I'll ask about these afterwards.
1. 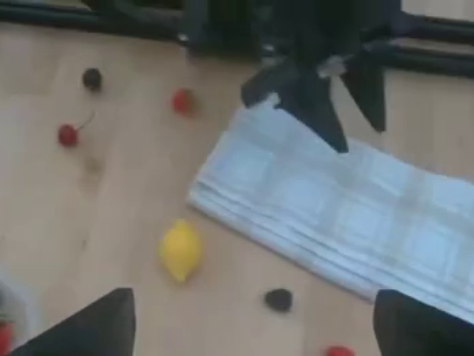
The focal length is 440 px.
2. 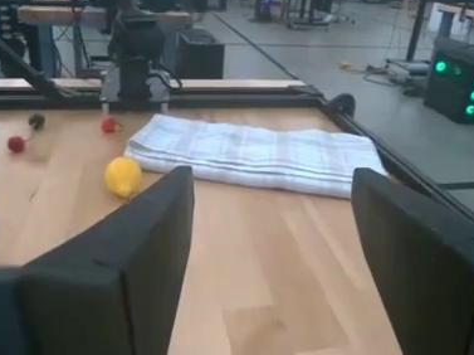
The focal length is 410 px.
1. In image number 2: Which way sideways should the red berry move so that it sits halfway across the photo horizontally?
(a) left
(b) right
b
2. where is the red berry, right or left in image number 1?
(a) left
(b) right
b
